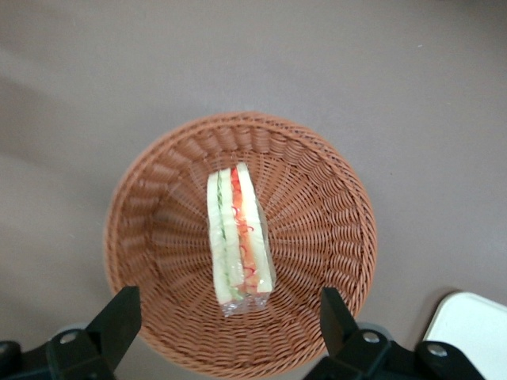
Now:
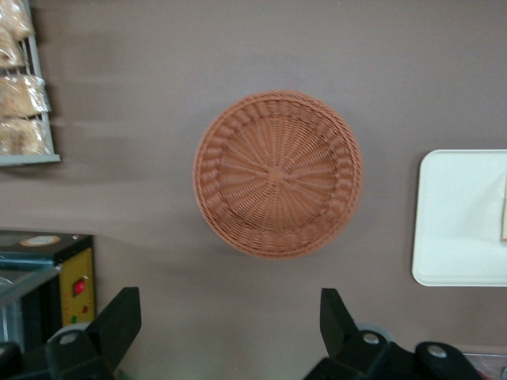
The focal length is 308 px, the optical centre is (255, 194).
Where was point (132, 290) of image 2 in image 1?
on the gripper
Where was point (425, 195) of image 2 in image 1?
hidden
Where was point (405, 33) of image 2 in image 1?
[486, 124]
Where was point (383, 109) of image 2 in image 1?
[421, 210]
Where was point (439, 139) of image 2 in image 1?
[475, 279]
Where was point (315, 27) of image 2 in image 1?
[377, 63]
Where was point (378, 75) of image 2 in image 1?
[431, 162]
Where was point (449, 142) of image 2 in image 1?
[486, 289]
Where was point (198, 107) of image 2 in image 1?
[170, 97]
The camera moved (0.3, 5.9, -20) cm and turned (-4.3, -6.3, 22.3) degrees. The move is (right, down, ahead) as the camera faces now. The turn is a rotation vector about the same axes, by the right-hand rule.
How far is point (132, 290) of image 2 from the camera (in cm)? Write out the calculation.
In image 1: it moves with the camera, so can't triangulate
Estimated depth ≈ 14.2 cm
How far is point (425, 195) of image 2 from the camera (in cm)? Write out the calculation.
In image 1: hidden, so can't triangulate
Estimated depth ≈ 57.8 cm
